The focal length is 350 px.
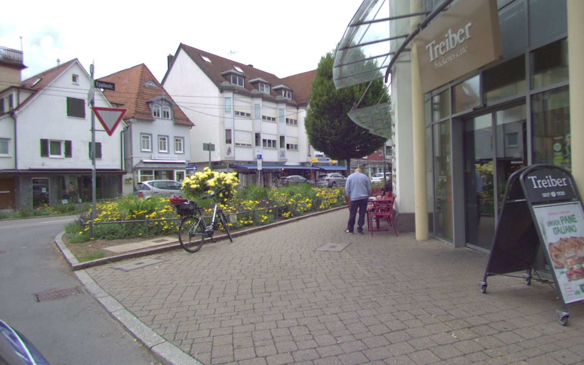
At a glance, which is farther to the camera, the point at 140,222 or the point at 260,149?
the point at 260,149

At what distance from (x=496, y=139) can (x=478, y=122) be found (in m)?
0.97

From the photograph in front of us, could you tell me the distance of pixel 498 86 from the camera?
18.2 ft

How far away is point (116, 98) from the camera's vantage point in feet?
102

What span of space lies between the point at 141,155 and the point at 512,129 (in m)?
30.3

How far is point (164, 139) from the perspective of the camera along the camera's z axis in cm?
3045

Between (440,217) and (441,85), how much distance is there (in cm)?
285

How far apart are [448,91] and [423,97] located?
514 mm

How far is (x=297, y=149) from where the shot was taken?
143ft

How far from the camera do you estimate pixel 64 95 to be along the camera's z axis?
24.2 metres

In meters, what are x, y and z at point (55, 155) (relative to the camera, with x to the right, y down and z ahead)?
(-15.94, -1.78, 24.13)

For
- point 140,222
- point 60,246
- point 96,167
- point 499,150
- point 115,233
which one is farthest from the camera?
point 96,167

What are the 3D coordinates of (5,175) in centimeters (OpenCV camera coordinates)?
(-1698, -44, 2132)

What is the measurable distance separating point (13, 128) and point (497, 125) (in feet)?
88.0

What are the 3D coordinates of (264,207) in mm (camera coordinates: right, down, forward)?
(-857, 773, 11265)

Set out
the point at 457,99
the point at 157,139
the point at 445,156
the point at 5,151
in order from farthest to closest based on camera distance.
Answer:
1. the point at 157,139
2. the point at 5,151
3. the point at 445,156
4. the point at 457,99

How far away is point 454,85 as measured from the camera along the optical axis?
5960 mm

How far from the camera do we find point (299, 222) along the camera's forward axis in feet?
36.5

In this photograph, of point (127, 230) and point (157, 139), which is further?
point (157, 139)

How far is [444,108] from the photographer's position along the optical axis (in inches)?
273

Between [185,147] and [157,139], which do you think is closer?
[157,139]

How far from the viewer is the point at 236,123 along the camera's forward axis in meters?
35.6

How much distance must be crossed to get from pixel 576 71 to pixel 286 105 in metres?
38.4
